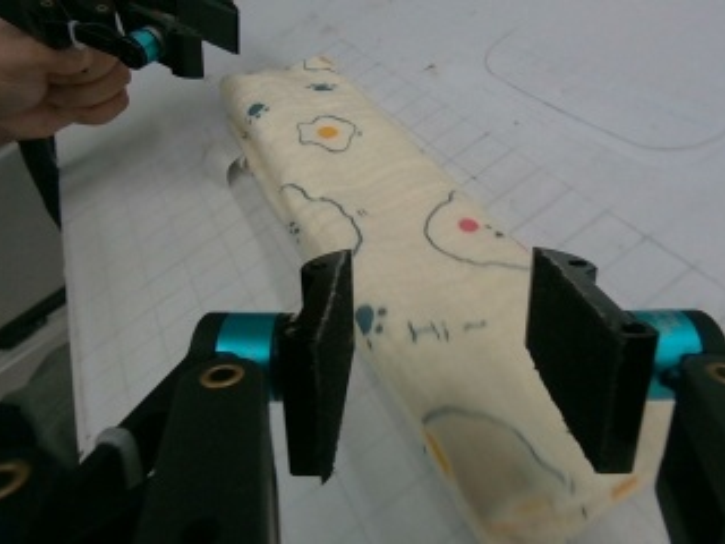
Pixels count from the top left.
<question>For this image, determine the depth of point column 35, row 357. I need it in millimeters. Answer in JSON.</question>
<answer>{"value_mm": 1367}</answer>
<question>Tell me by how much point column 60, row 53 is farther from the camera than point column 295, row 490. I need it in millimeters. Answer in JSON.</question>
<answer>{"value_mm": 104}</answer>
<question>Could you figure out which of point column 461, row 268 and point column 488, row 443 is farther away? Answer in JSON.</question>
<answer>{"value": "point column 461, row 268"}</answer>
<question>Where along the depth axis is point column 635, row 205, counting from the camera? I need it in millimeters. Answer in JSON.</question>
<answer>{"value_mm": 187}</answer>
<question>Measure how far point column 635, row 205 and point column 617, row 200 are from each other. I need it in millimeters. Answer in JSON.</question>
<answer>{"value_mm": 7}</answer>
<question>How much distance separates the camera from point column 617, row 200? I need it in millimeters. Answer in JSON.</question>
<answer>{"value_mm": 191}</answer>
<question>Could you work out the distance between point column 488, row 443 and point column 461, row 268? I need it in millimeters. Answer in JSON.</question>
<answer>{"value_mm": 67}</answer>
